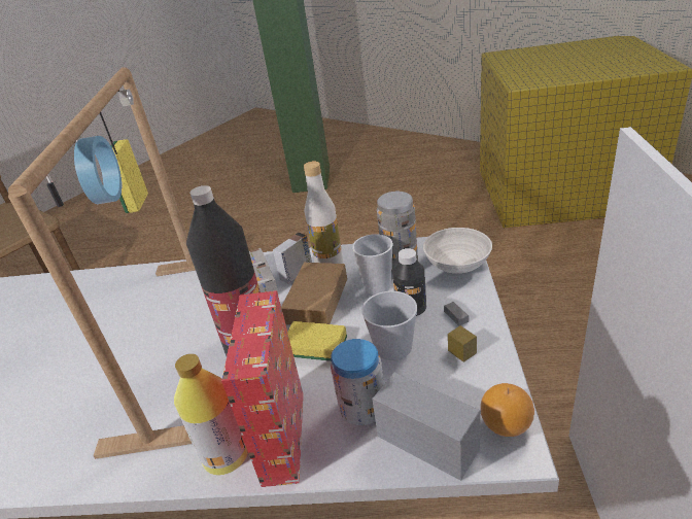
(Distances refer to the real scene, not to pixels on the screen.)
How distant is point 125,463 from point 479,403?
0.525 metres

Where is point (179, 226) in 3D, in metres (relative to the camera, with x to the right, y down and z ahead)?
(-0.345, -0.070, 1.122)

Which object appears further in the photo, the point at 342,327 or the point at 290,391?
the point at 342,327

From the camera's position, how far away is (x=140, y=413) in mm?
770

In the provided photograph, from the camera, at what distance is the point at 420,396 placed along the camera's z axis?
715mm

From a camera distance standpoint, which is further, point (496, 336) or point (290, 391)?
point (496, 336)

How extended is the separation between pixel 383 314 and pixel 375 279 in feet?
0.354

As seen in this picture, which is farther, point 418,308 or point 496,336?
point 418,308

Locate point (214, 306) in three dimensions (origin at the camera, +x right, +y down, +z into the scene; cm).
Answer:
(-20.8, 7.4, 85.9)

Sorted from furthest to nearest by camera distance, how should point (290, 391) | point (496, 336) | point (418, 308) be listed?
point (418, 308), point (496, 336), point (290, 391)

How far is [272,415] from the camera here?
64.6 cm

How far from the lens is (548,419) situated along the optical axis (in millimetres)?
1619

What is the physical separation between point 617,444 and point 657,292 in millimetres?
435

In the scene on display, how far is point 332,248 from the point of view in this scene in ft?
3.528

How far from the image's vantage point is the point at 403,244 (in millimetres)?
1037

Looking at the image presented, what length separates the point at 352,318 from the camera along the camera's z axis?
0.986 metres

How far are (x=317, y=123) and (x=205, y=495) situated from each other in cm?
235.6

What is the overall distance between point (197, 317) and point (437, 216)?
1781 mm

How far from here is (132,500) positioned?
2.420 ft

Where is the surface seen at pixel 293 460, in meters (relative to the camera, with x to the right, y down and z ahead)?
(-0.068, 0.263, 0.708)

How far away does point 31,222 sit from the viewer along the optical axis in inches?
22.92

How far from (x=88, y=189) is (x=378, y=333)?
46.3 cm

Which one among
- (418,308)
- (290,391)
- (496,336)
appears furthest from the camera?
(418,308)
